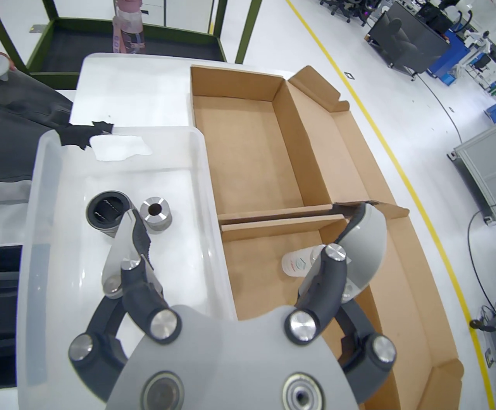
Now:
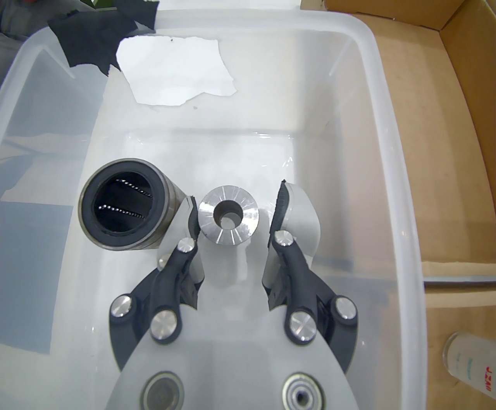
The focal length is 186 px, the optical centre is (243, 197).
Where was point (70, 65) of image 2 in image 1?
[62, 145]
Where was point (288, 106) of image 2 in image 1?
[181, 156]
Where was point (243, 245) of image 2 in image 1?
[168, 229]
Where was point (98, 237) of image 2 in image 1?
[96, 224]
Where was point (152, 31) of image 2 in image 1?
[110, 133]
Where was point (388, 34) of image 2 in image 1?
[240, 108]
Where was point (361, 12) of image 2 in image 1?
[225, 96]
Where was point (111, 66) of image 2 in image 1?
[86, 146]
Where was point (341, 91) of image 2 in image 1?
[197, 152]
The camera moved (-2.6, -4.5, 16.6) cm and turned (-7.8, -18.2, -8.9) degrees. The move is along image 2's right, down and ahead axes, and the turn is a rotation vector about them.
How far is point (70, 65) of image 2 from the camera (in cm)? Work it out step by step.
Match in image 1: (62, 145)
Lens distortion: too large to triangulate
Depth ~ 11.4 cm
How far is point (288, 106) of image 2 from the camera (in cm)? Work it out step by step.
Match in image 1: (181, 156)
Lens distortion: small
Without the rotation = (181, 156) rotated by (7.8, 18.2, 8.9) degrees = (250, 126)
Disparity in x = 250 - 288 = -38 px
Pixels from centre = 250 - 243 = 7 px
Depth = (focal length * move right - pixels from centre * move ahead) / disparity = (186 * (-2.6) - 7 * 16.6) / (-38) = (-483.6 - 116.2) / (-38) = -599.8 / (-38) = 15.8 cm
